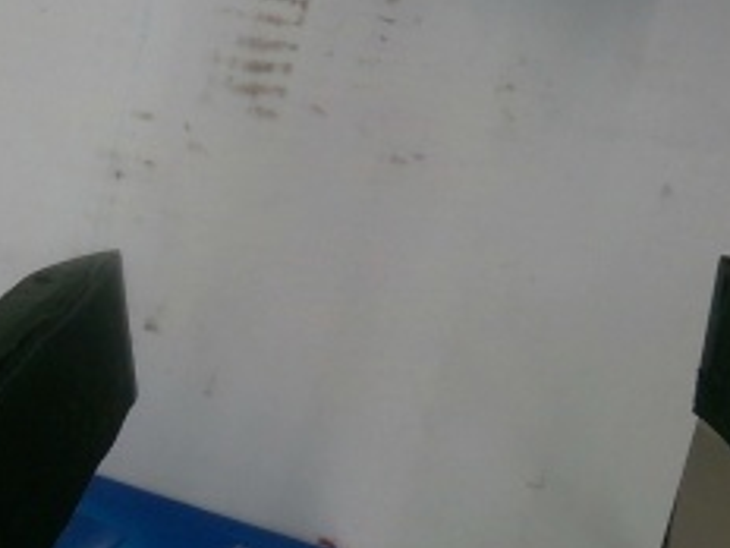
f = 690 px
> What's the depth of pixel (92, 388) in this frame, in inches?
approx. 3.4in
> quick q: pixel (445, 36) under 25in from the cam?
yes
> From this vantage point, how far off is pixel (193, 429), in inches?
approx. 13.1in
> dist pixel (652, 83) to pixel (404, 26), in inches?
approx. 4.6in
